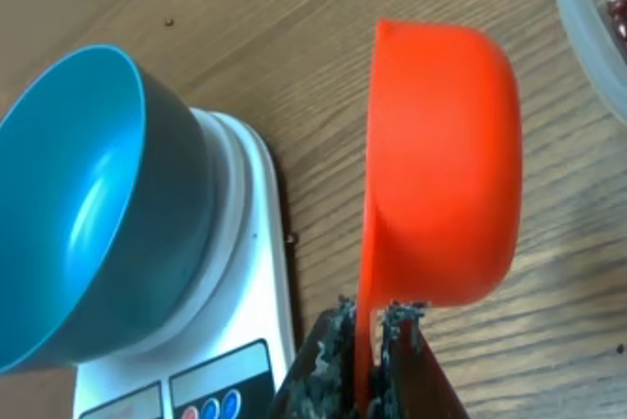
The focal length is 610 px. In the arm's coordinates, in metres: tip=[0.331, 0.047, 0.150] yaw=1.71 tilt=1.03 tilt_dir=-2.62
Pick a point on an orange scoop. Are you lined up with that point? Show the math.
Orange scoop: at (443, 136)
Spot straight below the gripper: (623, 401)
Error right in the image ≈ 0.016 m (measured parallel to the ground, though from here the point appears left of the landing spot)
Error up in the image ≈ 0.028 m
Image right, in the arm's axes = (cos(yaw), sin(yaw)) = (cos(1.71), sin(1.71)) = (-0.139, 0.990)
Image up, in the arm's axes = (-sin(yaw), cos(yaw)) = (-0.990, -0.139)
Move = error right × image right + error up × image up = 0.016 × (-0.139, 0.990) + 0.028 × (-0.990, -0.139) = (-0.030, 0.012) m
Goal = tip + move = (0.331, 0.047) + (-0.030, 0.012) = (0.301, 0.059) m
Distance to move = √((-0.030)² + 0.012²) = 0.032 m
Lined up (within 0.02 m)? 0.032 ≥ 0.02, so no
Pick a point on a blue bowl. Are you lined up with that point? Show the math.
Blue bowl: at (76, 239)
Spot straight below the gripper: (623, 401)
Error right in the image ≈ -0.296 m
Error up in the image ≈ 0.095 m
Image right, in the arm's axes = (cos(yaw), sin(yaw)) = (cos(1.71), sin(1.71)) = (-0.139, 0.990)
Image up, in the arm's axes = (-sin(yaw), cos(yaw)) = (-0.990, -0.139)
Move = error right × image right + error up × image up = -0.296 × (-0.139, 0.990) + 0.095 × (-0.990, -0.139) = (-0.053, -0.306) m
Goal = tip + move = (0.331, 0.047) + (-0.053, -0.306) = (0.278, -0.259) m
Distance to move = √((-0.053)² + (-0.306)²) = 0.311 m
Lined up (within 0.02 m)? 0.311 ≥ 0.02, so no
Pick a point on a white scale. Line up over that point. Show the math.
White scale: at (171, 397)
Spot straight below the gripper: (623, 401)
Error right in the image ≈ -0.214 m
Error up in the image ≈ 0.007 m
Image right, in the arm's axes = (cos(yaw), sin(yaw)) = (cos(1.71), sin(1.71)) = (-0.139, 0.990)
Image up, in the arm's axes = (-sin(yaw), cos(yaw)) = (-0.990, -0.139)
Move = error right × image right + error up × image up = -0.214 × (-0.139, 0.990) + 0.007 × (-0.990, -0.139) = (0.023, -0.213) m
Goal = tip + move = (0.331, 0.047) + (0.023, -0.213) = (0.354, -0.166) m
Distance to move = √(0.023² + (-0.213)²) = 0.214 m
Lined up to begin with (within 0.02 m)? 0.214 ≥ 0.02, so no
